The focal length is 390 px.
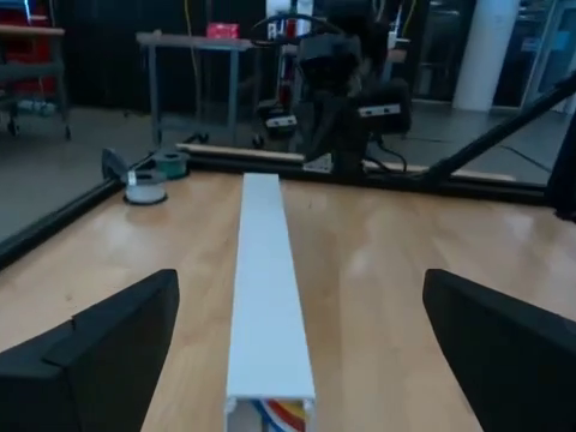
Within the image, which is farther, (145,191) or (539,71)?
(539,71)

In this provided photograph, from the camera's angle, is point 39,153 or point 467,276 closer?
point 467,276

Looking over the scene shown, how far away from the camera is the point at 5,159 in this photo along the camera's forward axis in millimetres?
2841

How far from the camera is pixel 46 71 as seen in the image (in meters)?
3.259

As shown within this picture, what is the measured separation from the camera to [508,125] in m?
0.685

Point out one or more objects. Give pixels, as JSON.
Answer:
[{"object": "thin coloured cables", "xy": [271, 415]}]

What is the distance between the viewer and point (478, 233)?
0.569m

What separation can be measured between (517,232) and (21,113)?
193.31 inches

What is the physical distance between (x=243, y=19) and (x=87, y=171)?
2260mm

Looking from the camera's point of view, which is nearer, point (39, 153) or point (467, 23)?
point (39, 153)

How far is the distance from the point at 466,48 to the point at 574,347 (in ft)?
18.489

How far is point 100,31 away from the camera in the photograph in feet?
13.188

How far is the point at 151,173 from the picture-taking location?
1.924 feet

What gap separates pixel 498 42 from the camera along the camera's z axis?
15.548ft

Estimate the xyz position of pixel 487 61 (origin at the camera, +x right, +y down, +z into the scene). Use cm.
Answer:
(243.4, -188.0, 483.1)

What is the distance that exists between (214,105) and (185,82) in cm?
32.9

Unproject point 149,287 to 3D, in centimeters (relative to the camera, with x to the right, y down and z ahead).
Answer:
(-3.3, 1.7, 9.1)

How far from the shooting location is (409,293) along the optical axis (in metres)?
0.408
